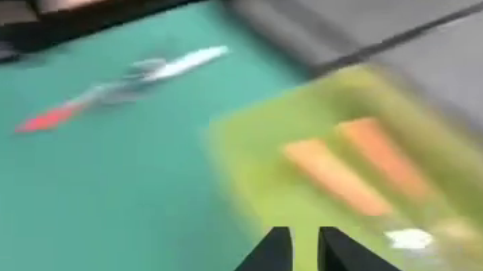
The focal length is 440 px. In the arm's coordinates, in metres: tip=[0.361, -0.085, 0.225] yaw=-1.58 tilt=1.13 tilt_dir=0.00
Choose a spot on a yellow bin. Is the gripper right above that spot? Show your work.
Yellow bin: at (466, 167)
Where the gripper would land: below the picture
Error right in the picture ~ 0.158 m
Error up in the picture ~ 0.210 m
Picture right, in the arm's axes = (cos(yaw), sin(yaw)) = (cos(-1.58), sin(-1.58)) = (-0.009, -1.000)
Picture up, in the arm's axes = (-sin(yaw), cos(yaw)) = (1.000, -0.009)
Move = error right * picture right + error up * picture up = 0.158 * (-0.009, -1.000) + 0.210 * (1.000, -0.009) = (0.209, -0.160) m
New position = tip + move = (0.361, -0.085) + (0.209, -0.160) = (0.570, -0.245) m
Distance to move = sqrt(0.209**2 + (-0.160)**2) = 0.263 m
Lined up (within 0.02 m)? 0.263 >= 0.02, so no
